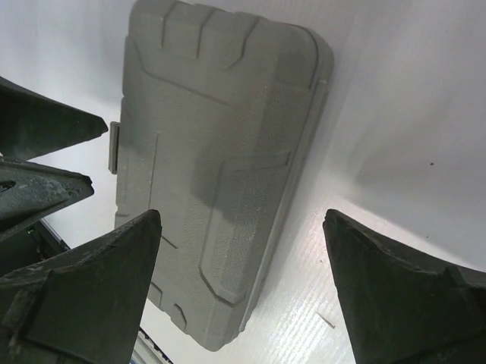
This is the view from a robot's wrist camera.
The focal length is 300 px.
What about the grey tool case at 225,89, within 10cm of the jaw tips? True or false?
true
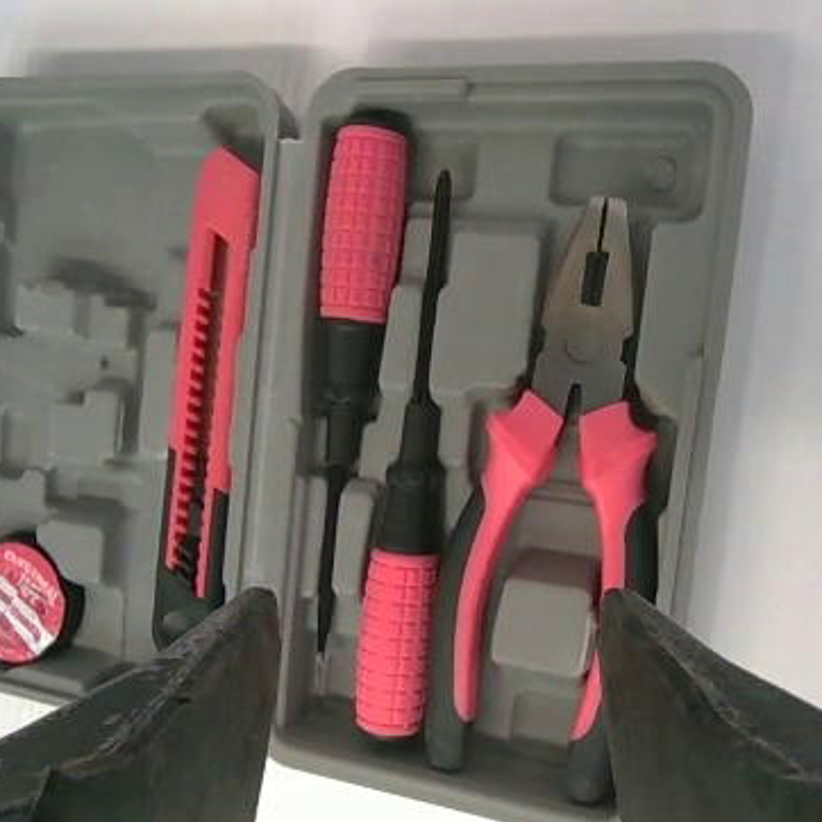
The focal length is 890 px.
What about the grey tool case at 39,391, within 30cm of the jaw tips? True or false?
true
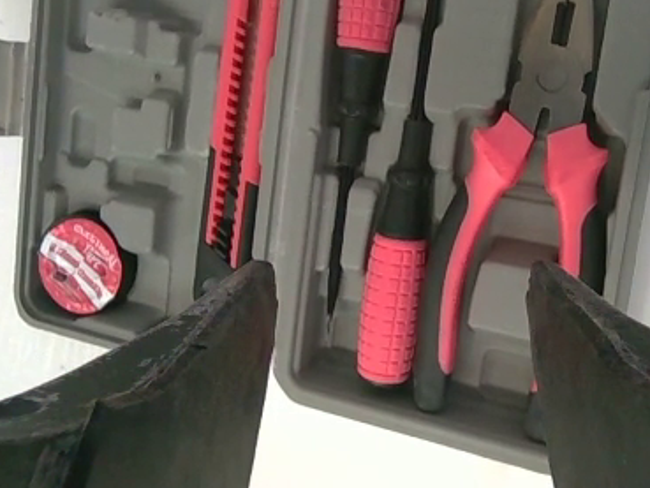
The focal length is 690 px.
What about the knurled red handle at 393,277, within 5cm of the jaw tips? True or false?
false
